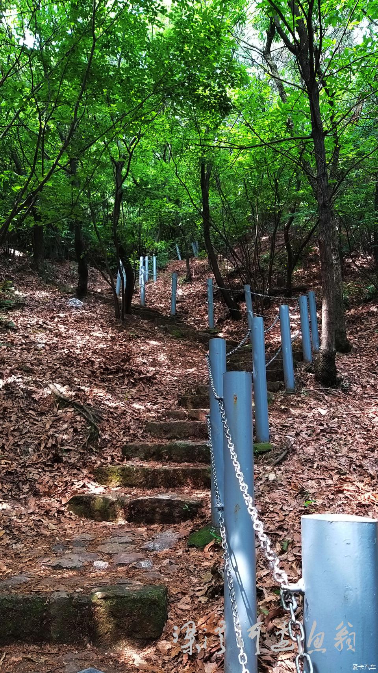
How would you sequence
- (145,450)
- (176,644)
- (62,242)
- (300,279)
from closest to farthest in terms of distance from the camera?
(176,644)
(145,450)
(300,279)
(62,242)

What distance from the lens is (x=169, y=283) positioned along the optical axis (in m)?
17.8

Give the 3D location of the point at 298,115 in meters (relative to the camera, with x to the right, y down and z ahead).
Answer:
(1.76, -3.57, 6.49)

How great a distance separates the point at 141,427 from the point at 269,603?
10.7 ft

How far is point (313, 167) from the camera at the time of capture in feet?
33.1

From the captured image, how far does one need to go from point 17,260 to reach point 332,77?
31.2 feet

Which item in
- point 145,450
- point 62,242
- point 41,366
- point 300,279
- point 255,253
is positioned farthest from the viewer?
point 62,242

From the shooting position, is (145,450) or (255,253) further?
(255,253)

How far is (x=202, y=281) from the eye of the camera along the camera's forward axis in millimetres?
17219

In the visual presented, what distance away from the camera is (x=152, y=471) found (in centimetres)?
416

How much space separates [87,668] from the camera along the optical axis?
207 centimetres

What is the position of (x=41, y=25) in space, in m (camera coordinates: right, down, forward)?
(-2.15, -4.52, 5.85)

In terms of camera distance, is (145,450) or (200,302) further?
(200,302)

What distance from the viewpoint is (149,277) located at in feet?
60.8

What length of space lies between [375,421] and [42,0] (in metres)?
6.42

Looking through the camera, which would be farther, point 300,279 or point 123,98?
point 300,279

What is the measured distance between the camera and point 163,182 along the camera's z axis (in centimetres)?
1310

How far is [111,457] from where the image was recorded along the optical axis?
4.63 metres

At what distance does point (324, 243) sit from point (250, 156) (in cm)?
317

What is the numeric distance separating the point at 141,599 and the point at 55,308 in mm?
7949

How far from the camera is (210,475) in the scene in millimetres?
3988

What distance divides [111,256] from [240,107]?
28.3 feet

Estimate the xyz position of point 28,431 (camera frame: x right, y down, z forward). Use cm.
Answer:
(-183, 108, 458)
